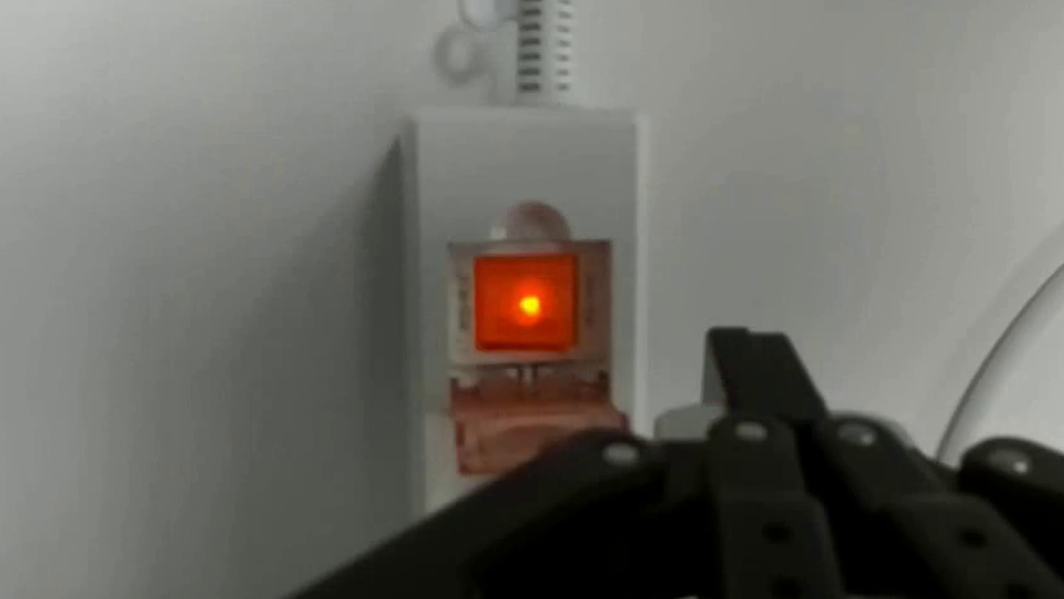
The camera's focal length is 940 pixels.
the orange switch, width
A: 8.4 centimeters B: 4.1 centimeters C: 2.0 centimeters
C
Depth to the orange switch, please.
A: 10.5 centimeters B: 18.4 centimeters
B
